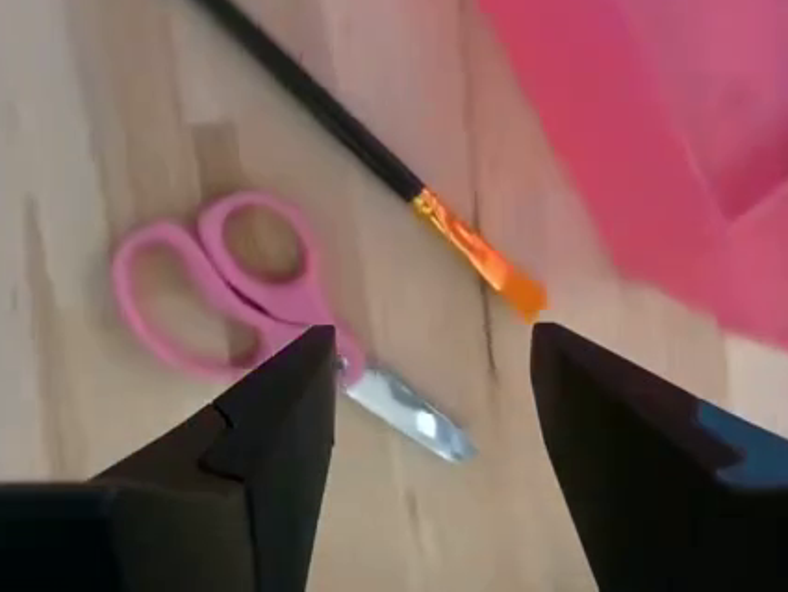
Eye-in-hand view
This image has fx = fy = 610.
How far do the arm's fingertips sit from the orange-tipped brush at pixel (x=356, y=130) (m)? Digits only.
0.092

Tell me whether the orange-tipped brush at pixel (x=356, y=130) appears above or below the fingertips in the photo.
above

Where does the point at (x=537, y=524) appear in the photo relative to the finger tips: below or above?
below

